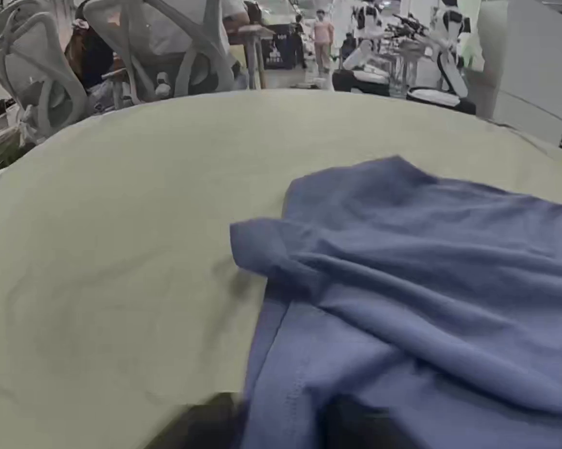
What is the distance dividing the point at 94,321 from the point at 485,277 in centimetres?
24.6

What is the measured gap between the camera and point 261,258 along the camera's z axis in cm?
15.2

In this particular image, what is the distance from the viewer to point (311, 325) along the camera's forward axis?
126mm

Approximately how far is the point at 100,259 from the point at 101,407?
0.401 ft

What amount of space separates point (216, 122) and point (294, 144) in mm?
200

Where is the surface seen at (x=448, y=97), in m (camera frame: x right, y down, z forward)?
(1.589, -1.315, 2.230)

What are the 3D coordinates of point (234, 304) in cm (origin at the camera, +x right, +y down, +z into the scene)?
(-2.5, 4.3, 14.4)

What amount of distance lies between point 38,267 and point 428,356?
0.301 metres

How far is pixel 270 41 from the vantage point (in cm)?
597.0

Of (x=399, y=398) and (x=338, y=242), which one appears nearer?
(x=399, y=398)

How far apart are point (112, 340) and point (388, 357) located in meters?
0.148

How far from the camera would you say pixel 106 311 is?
145 mm

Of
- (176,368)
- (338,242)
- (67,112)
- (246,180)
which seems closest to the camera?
(176,368)

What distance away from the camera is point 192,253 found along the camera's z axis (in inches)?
7.29

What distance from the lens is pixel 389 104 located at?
659 mm

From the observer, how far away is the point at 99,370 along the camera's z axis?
0.111 metres

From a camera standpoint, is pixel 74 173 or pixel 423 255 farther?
pixel 74 173

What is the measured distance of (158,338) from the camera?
0.130 metres

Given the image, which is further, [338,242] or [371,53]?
[371,53]

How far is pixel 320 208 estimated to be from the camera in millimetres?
210

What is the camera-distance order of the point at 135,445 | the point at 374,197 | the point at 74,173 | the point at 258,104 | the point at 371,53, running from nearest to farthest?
the point at 135,445
the point at 374,197
the point at 74,173
the point at 258,104
the point at 371,53

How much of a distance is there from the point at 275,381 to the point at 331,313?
47 mm

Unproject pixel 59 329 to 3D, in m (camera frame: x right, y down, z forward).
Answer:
(-0.146, 0.060, 0.132)
